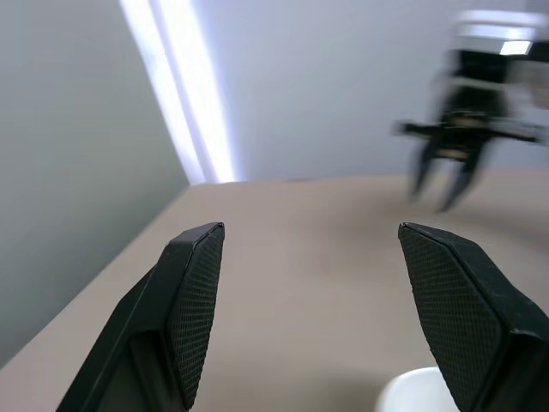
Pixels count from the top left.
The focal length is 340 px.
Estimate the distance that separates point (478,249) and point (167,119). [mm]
It's about 919 millimeters.

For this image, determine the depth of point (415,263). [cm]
The depth is 9.4 centimeters.

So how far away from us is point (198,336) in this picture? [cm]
It's roughly 7.5 centimeters from the lens.

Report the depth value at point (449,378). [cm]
Somewhere near 7.4 centimeters.

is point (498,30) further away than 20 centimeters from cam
Yep

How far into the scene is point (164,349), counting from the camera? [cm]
Looks like 6.1 centimeters.

